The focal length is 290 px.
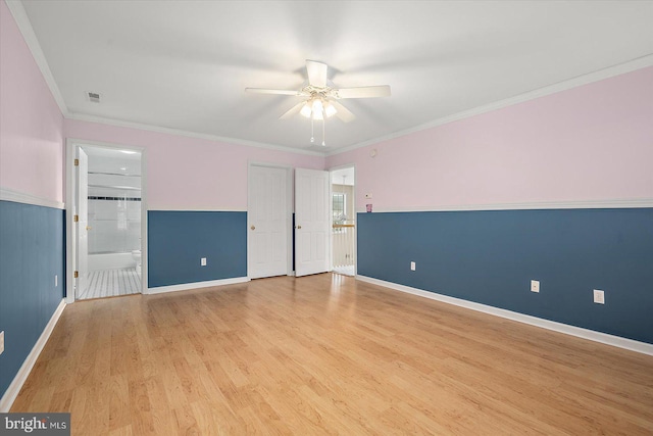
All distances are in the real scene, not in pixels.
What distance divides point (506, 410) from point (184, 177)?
4656 millimetres

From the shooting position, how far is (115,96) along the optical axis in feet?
10.6

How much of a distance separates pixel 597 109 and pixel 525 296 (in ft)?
6.29

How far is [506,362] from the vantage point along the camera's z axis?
2.26 m

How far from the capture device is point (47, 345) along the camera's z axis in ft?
8.36

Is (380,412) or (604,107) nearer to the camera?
(380,412)

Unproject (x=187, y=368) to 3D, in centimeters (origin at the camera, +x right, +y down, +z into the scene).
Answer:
(-104, 112, 218)

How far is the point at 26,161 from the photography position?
86.3 inches

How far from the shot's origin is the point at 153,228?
428 cm

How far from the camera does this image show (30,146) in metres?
2.31

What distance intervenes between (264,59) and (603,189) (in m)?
3.21

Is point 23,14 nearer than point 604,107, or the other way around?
point 23,14

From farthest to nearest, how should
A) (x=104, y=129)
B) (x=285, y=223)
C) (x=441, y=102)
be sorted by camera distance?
1. (x=285, y=223)
2. (x=104, y=129)
3. (x=441, y=102)

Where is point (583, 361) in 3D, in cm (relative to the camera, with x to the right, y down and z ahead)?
(200, 112, 228)

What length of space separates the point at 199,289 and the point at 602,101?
5325 millimetres

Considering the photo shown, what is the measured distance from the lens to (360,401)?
1.79 m

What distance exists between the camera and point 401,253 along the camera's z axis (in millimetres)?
4484

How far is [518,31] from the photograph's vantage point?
2.09m

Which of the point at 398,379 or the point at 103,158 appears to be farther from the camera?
the point at 103,158

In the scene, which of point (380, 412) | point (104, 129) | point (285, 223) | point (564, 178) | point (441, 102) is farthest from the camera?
point (285, 223)

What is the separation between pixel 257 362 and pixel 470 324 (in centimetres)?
221

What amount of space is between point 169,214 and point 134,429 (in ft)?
11.1

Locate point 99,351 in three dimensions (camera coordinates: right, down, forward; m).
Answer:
(-1.90, 1.12, 2.44)
